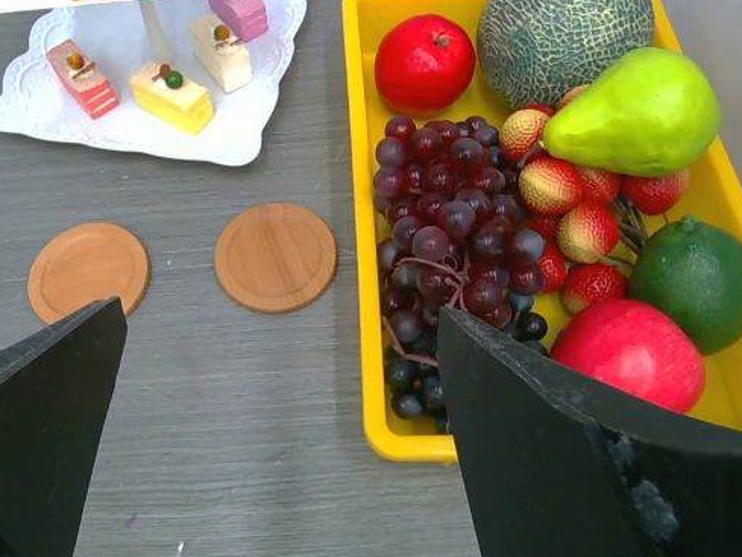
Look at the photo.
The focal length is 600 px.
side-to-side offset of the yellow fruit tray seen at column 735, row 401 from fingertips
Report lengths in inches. Right 11.0 in
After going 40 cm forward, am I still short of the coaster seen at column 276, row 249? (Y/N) N
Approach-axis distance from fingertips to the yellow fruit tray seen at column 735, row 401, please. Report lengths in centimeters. Approximately 8.1 cm
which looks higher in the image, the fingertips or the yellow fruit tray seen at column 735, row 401 The fingertips
